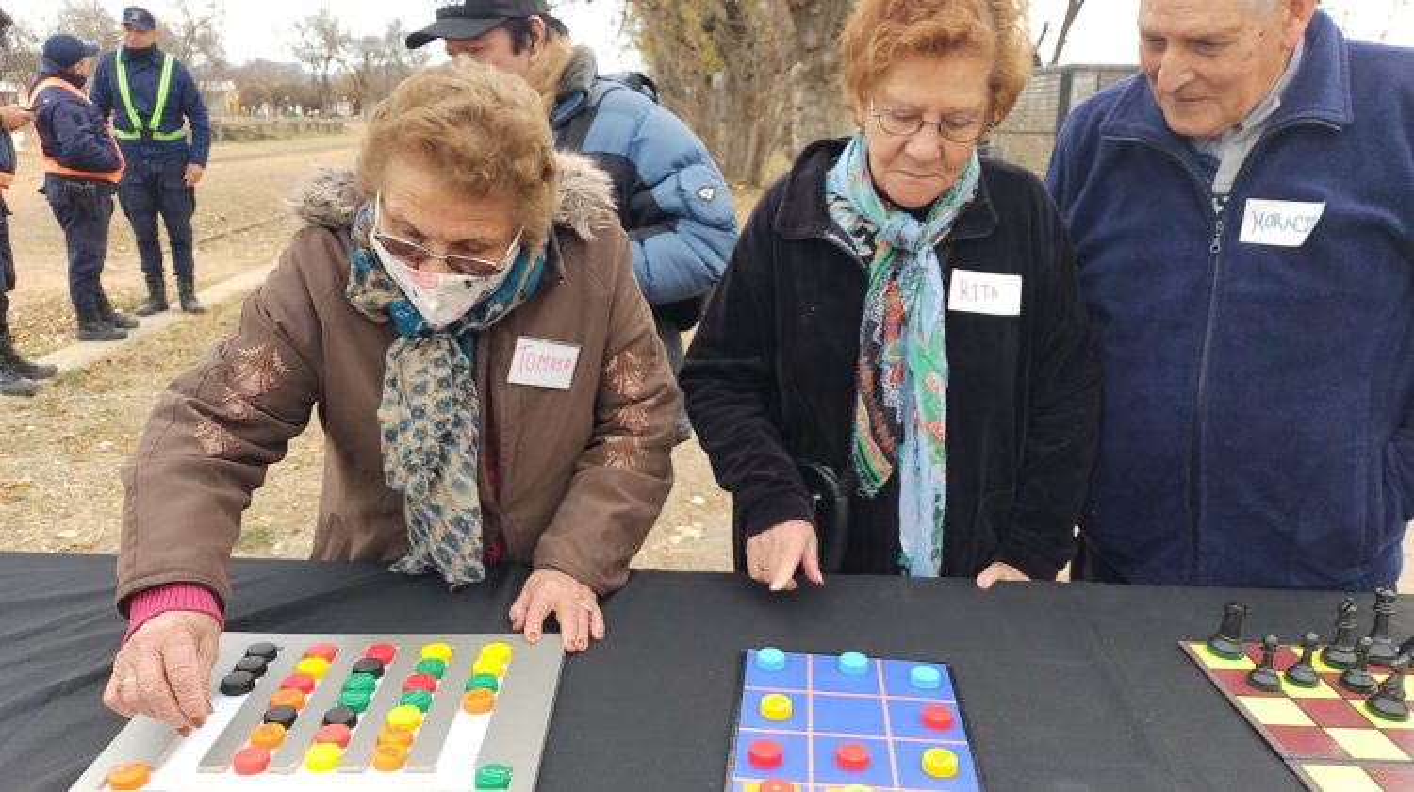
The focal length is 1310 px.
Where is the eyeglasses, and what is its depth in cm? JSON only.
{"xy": [451, 259], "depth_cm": 138.4}
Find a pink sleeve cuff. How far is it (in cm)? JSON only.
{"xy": [170, 602], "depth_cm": 128.1}
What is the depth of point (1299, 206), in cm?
152.7
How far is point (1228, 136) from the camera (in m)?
1.589
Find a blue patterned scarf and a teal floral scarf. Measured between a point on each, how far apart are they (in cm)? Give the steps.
Blue patterned scarf: at (434, 412), depth ≈ 142.0 cm
Teal floral scarf: at (902, 351), depth ≈ 156.5 cm
Gap across the image ≈ 53.3 cm
Depth gap = 156.5 − 142.0 = 14.5 cm
Total distance = √(gap across the image² + depth gap²) = √(53.3² + 14.5²) = 55.2 cm
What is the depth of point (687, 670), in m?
1.324
